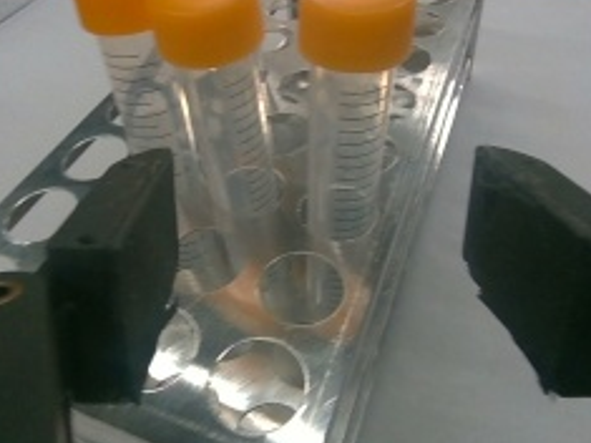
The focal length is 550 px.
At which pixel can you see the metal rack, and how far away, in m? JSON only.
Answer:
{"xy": [438, 56], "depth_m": 0.176}

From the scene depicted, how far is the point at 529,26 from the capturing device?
319 mm

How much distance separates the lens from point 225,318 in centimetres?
11.6

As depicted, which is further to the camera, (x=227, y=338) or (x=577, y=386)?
(x=227, y=338)

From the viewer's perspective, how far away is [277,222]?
0.132m

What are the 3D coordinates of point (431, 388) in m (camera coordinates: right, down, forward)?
(0.044, 0.054, 0.181)

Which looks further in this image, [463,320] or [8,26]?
[8,26]

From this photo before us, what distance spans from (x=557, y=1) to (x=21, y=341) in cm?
37.1

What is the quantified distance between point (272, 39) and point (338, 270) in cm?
10.1

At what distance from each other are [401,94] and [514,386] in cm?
10.1

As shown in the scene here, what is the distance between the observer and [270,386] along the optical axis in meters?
0.107

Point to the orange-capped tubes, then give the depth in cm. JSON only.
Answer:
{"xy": [255, 81], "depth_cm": 10.8}

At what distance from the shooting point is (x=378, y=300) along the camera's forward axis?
4.72 inches

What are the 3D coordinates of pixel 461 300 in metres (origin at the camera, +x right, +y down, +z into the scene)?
(0.060, 0.029, 0.202)

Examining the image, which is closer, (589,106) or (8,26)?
(589,106)

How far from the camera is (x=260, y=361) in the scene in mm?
110

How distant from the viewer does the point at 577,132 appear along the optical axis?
0.258m

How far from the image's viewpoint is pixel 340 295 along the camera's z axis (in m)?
0.119

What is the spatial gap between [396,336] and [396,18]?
0.129 meters
